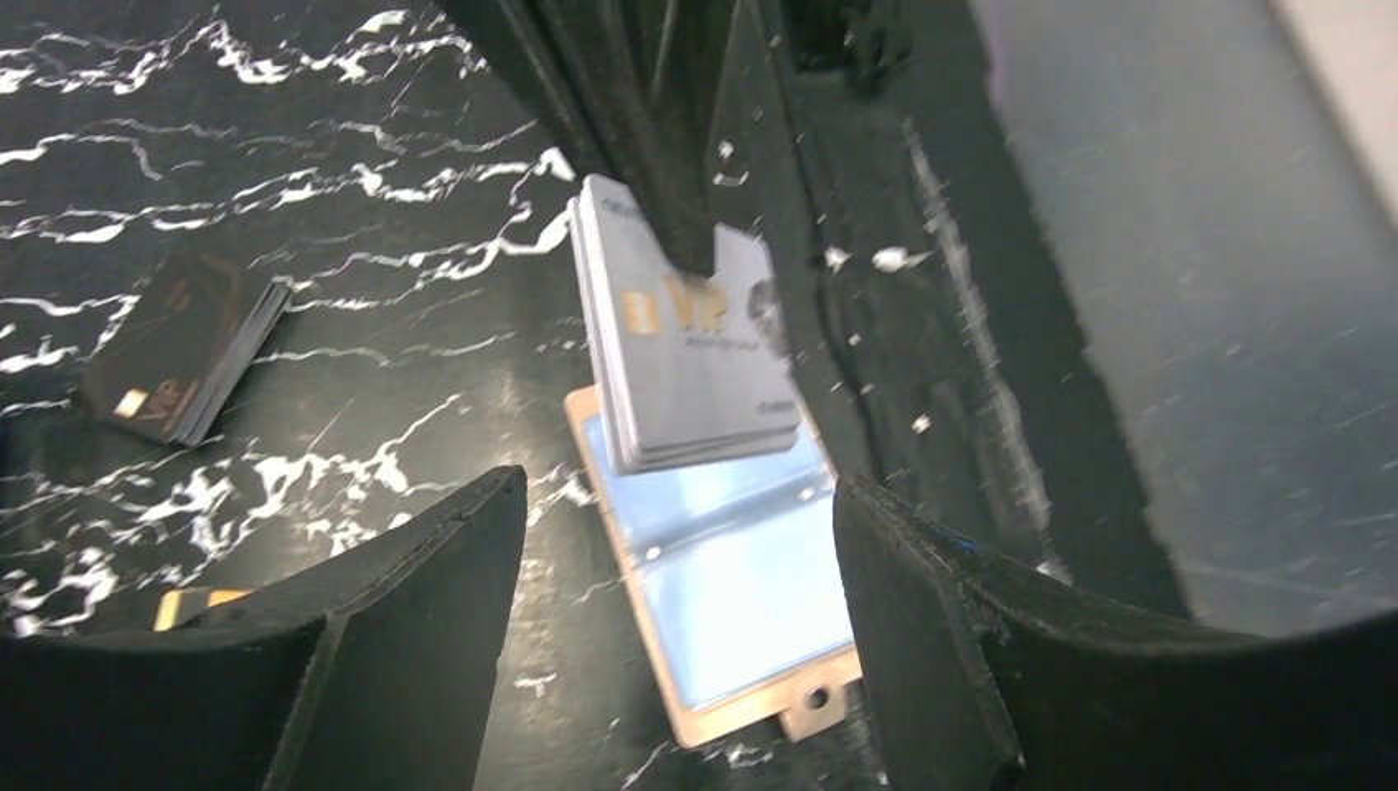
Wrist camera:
Measure longest side of the black card at pixel 147,374. Use a full sentence. Answer: Measured along its longest side, the black card at pixel 147,374 is about 0.087 m.
How far is the black card at pixel 147,374 from me, looking through this camera? Use a full sentence. Answer: The black card at pixel 147,374 is at a depth of 0.319 m.
